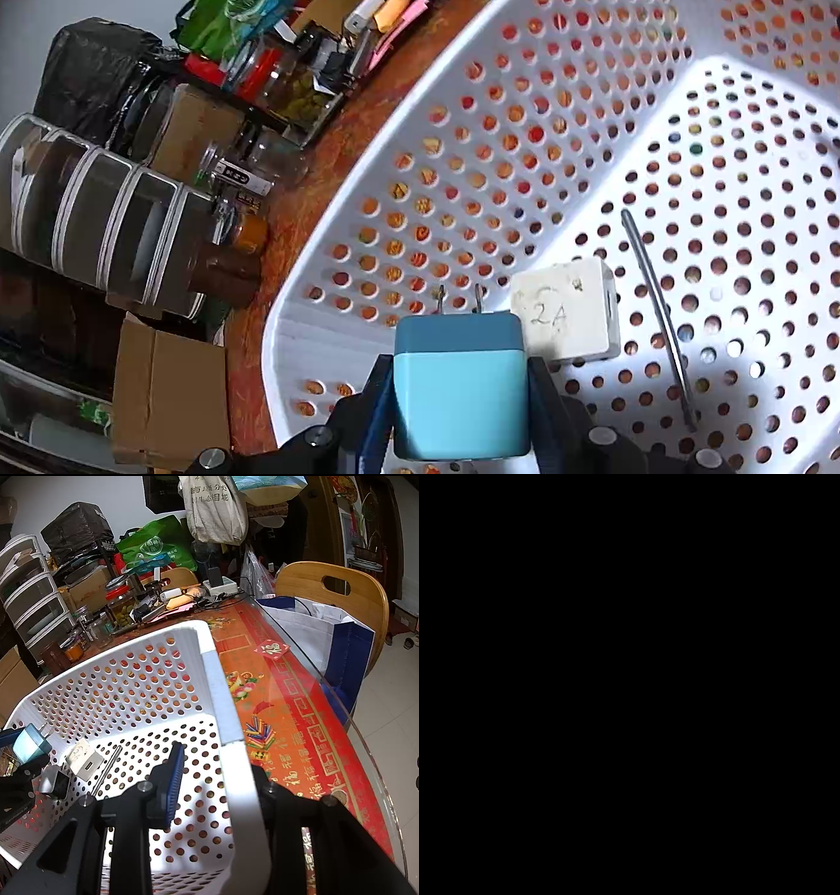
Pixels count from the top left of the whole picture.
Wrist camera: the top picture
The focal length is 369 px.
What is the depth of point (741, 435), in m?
0.113
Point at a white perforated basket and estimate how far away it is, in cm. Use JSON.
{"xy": [410, 110], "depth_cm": 13.3}
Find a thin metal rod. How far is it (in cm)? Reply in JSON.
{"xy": [661, 313], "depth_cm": 15.2}
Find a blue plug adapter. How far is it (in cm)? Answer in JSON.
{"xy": [459, 388], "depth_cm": 10.2}
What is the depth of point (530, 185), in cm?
18.0
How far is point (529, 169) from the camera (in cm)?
17.5
